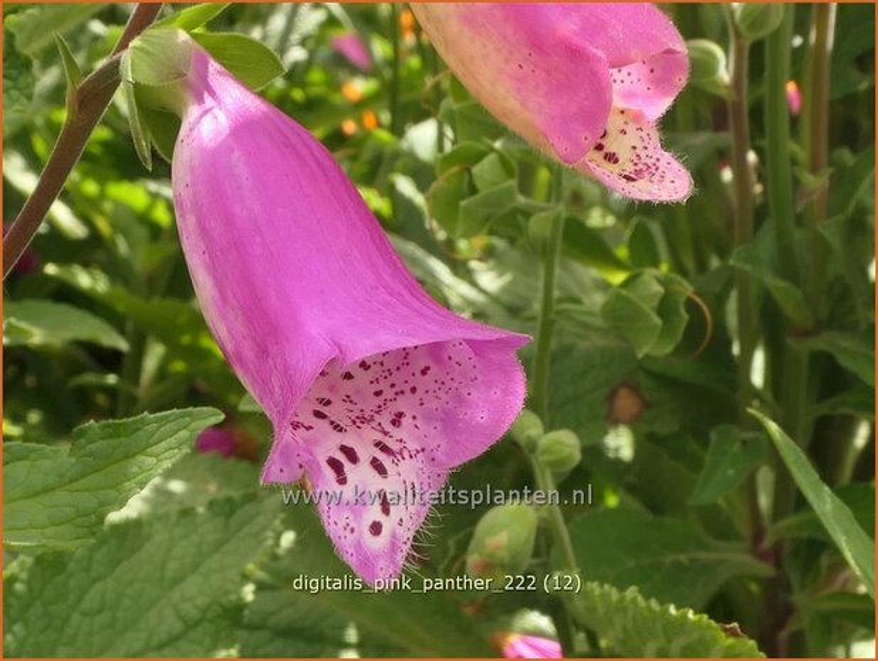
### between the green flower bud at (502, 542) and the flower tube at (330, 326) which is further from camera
The green flower bud.

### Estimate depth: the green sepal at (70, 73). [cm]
About 21 centimeters.

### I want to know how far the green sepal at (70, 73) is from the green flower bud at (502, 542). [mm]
About 69 millimeters.

